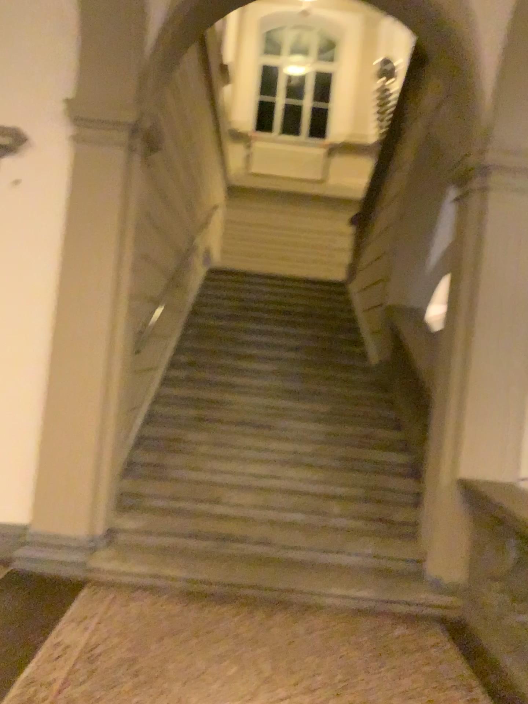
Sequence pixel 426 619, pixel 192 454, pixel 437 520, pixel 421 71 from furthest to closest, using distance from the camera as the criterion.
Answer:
pixel 192 454, pixel 421 71, pixel 437 520, pixel 426 619

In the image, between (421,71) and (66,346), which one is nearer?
(66,346)

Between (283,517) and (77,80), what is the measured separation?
3.27 m

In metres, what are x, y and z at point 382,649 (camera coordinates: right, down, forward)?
(0.65, 1.66, 3.22)

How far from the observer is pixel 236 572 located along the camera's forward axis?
3.77 m

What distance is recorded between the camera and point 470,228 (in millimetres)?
3879

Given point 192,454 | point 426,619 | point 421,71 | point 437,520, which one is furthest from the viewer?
point 192,454

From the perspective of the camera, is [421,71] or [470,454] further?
[421,71]

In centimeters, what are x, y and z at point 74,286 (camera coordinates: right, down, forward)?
(-121, -37, 377)

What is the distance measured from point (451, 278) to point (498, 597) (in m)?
1.98

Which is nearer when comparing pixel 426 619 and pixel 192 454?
pixel 426 619

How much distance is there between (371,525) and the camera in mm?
4246

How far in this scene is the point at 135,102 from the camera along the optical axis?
381cm

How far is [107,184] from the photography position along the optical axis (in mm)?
3822

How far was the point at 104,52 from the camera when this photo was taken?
147 inches

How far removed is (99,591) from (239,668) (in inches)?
43.7

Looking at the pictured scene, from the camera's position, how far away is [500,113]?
3826 millimetres

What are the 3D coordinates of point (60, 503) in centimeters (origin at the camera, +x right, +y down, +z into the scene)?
(-129, 101, 377)

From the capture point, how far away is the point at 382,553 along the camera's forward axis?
4.02 metres

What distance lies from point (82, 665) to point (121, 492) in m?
1.69

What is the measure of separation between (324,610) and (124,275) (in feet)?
8.17

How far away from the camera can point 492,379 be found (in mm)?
3844

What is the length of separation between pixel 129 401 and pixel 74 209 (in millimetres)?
1769
